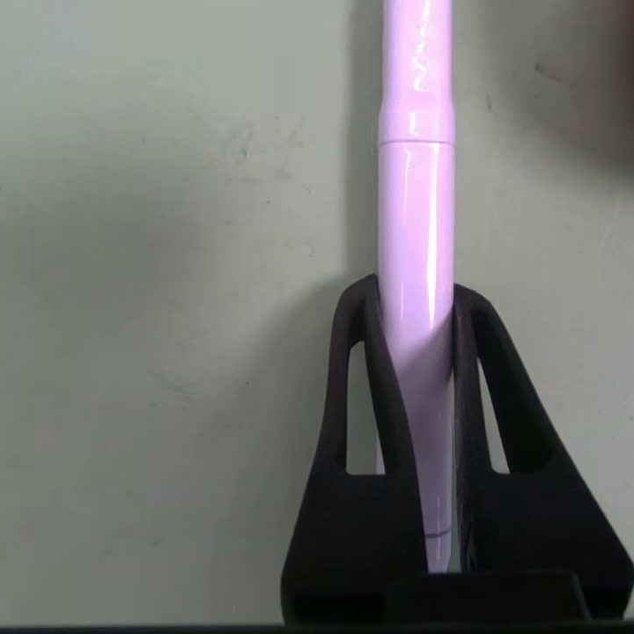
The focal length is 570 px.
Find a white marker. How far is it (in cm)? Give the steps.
Position in the image: (416, 220)
Endpoints: (379, 285), (452, 286)
Apparent size = √((452 - 379)² + (286 - 285)²) = 73 px
True size ≈ 1.8 cm
Distance from the camera = focal length · true size / apparent size = 570 · 1.8 / 73 = 14.1 cm
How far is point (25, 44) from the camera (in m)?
0.127
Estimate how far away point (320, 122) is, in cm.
12.7
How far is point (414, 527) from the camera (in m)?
0.096
